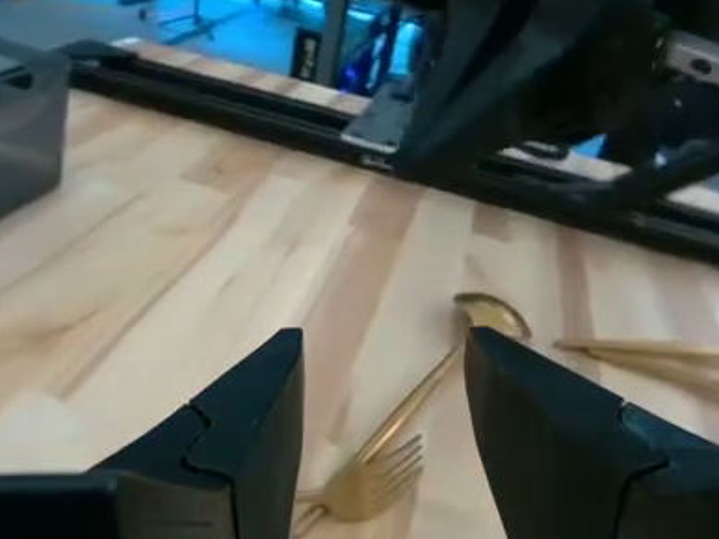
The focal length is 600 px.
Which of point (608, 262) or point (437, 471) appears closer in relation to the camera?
point (437, 471)

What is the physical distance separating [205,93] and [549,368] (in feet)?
1.748

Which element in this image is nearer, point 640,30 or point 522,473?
point 522,473

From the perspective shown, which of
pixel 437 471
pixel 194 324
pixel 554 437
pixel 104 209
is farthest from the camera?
pixel 104 209

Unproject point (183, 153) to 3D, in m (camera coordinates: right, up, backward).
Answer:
(-0.143, 0.094, -0.477)

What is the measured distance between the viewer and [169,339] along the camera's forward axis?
0.302 meters

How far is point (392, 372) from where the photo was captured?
31.6 cm

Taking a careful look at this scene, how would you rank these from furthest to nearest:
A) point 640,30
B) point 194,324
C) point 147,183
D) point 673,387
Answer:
1. point 147,183
2. point 673,387
3. point 194,324
4. point 640,30

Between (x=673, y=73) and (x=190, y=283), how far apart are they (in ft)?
0.845

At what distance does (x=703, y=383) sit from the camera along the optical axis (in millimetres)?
361

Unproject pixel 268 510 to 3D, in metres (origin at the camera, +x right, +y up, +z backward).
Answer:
(-0.011, -0.029, -0.074)

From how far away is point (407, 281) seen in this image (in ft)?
1.278

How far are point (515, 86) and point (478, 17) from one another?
29 mm

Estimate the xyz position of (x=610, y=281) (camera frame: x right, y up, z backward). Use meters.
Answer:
(0.179, -0.008, -0.441)

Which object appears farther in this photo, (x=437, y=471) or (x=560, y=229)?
(x=560, y=229)

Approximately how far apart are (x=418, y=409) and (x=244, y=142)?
31.1 centimetres

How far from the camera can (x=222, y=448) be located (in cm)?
6.4

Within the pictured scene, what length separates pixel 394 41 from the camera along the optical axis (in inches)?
105.55

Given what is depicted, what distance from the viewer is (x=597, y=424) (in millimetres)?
71

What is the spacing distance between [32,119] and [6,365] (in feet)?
0.527

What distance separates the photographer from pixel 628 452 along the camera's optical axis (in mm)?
65

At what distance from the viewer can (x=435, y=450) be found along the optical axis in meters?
0.278

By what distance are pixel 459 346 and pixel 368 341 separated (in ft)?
0.174
